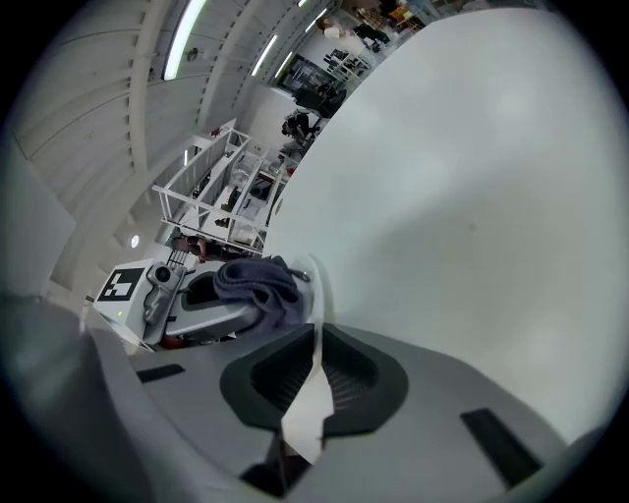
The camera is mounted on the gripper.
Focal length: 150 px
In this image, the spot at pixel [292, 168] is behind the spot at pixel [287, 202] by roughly 2.981 metres.
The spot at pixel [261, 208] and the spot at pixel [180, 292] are 2.123 metres apart.
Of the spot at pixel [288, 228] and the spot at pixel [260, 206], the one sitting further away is the spot at pixel [260, 206].
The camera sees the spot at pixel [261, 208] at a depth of 2.047 metres.
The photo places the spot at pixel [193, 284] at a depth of 0.144 metres.
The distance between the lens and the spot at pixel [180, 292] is 0.133 metres.
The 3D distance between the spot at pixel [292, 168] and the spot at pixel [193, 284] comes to 3.888 metres.
